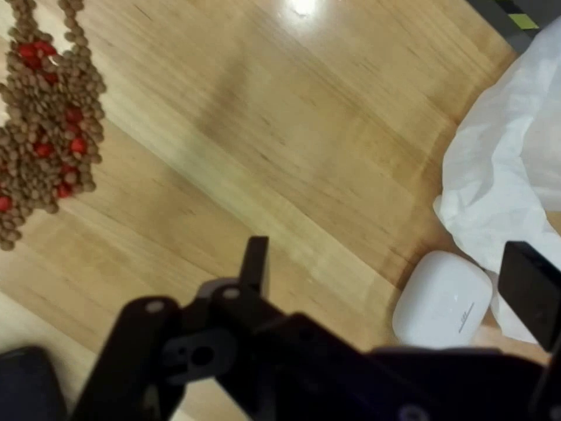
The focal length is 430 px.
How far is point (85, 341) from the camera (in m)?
0.235
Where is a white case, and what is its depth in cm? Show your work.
Pixel: (440, 303)
Edges: (405, 286), (479, 325)
Apparent size = sqrt((479 - 405)^2 + (325 - 286)^2) = 84 px
Real size ≈ 4.8 cm
Distance = focal length * real size / apparent size = 430 * 4.8 / 84 = 24.6 cm
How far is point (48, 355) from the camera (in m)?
0.230
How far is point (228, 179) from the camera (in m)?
0.249
